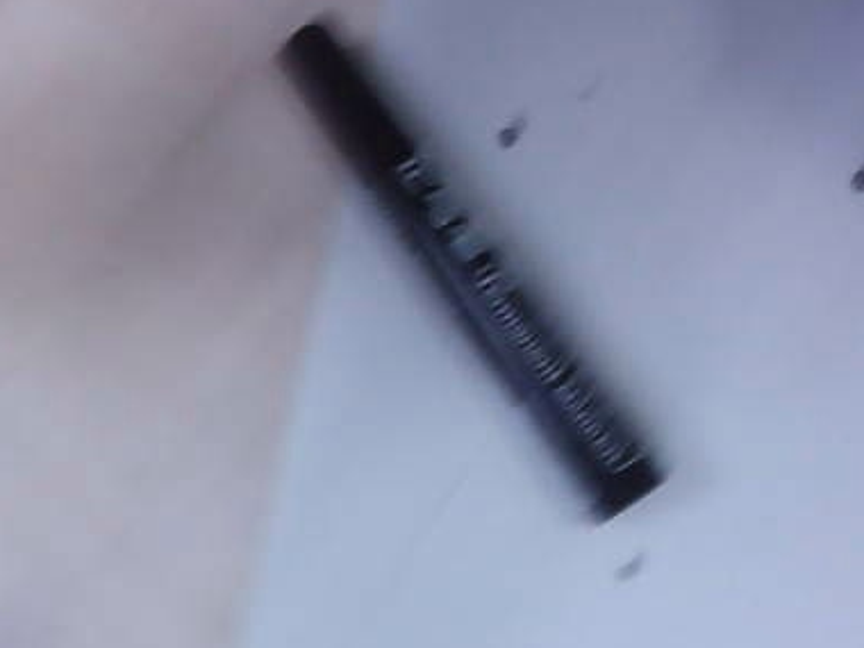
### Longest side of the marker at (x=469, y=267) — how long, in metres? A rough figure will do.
0.14 metres

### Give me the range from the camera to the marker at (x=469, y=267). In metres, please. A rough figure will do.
0.23 metres

